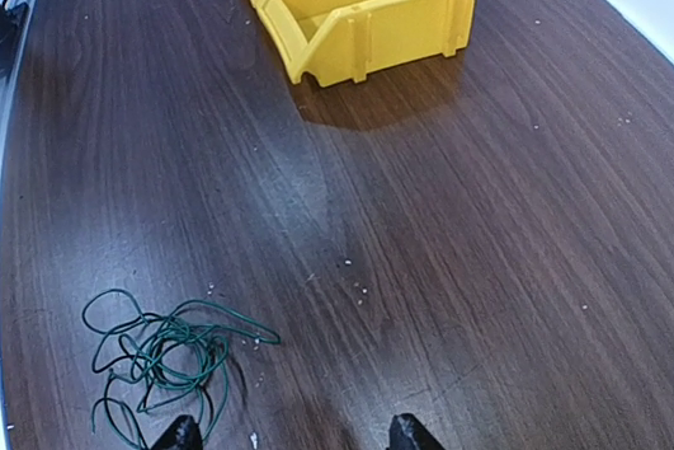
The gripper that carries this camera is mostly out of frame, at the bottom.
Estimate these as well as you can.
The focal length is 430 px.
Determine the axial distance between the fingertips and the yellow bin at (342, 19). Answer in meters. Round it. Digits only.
0.25
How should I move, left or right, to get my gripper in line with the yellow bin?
right
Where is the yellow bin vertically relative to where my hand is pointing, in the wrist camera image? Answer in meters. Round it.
up: 0.10
